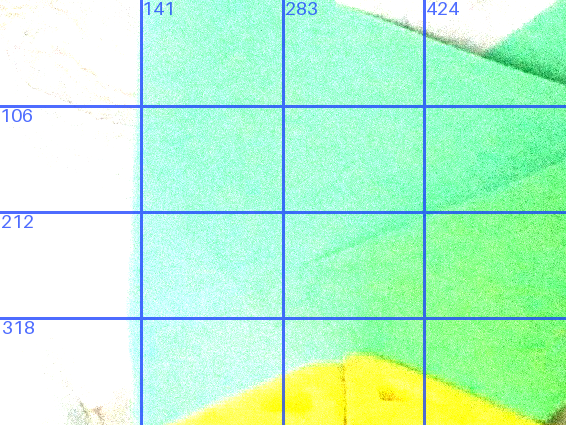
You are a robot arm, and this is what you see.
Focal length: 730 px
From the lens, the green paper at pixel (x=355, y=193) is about 8.8 cm away.
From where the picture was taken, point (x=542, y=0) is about 6.4 cm away.
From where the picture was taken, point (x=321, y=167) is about 9.1 cm away.
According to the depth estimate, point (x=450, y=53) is 7.2 cm from the camera.
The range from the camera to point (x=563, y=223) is 6.6 cm.
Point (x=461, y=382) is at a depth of 8.2 cm.
